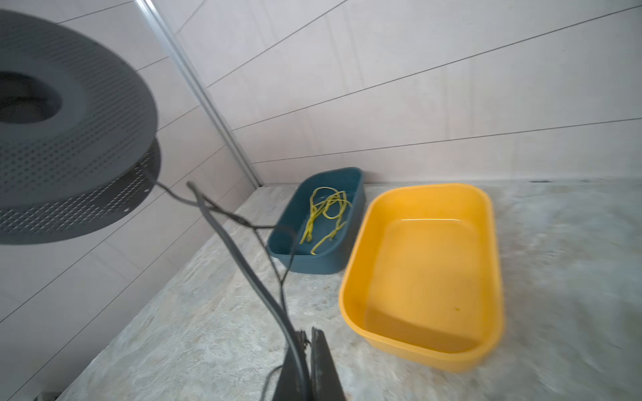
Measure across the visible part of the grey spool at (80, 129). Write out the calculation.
Real span: about 19.9 cm
Edges: (80, 33), (80, 236)
Apparent span = 236 - 33 = 203 px
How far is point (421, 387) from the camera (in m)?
0.246
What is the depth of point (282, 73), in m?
0.520
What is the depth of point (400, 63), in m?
0.386
